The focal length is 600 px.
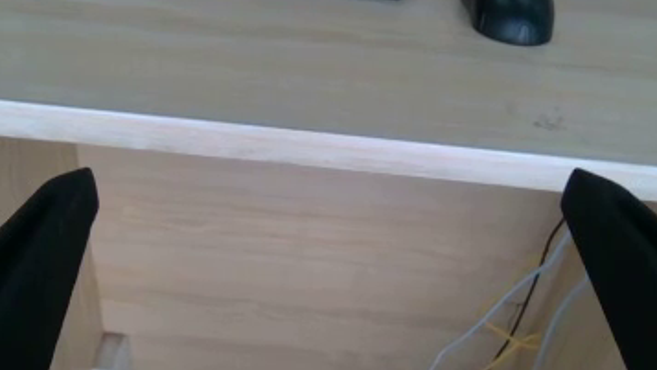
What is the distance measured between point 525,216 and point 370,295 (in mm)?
262

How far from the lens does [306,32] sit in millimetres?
358

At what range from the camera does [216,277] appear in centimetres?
92.9

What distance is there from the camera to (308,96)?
11.40 inches

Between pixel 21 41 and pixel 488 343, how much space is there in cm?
86.4

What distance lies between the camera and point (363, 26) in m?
0.38

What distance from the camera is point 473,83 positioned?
1.072 feet

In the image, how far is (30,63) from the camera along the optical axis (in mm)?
283

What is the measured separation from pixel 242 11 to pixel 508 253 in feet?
2.13

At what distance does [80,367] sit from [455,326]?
1.981 feet

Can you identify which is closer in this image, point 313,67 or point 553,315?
point 313,67

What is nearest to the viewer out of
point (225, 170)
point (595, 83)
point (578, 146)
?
point (578, 146)

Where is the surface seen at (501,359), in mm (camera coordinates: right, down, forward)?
(281, 289, 995)

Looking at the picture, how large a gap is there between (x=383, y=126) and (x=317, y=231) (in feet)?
1.99

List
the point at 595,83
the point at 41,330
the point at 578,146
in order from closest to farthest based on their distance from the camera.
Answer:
the point at 41,330, the point at 578,146, the point at 595,83

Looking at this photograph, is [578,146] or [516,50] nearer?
[578,146]

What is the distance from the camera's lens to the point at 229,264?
2.996 feet

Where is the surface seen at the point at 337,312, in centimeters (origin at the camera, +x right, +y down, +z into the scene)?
(1.2, 20.8, 97.2)

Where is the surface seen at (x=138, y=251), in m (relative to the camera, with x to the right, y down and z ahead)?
(-0.291, 0.102, 0.894)

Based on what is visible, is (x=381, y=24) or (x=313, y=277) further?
(x=313, y=277)

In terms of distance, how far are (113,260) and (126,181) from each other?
0.16 metres

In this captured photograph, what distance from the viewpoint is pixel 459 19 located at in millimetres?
406

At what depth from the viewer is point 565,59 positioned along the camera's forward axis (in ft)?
1.21
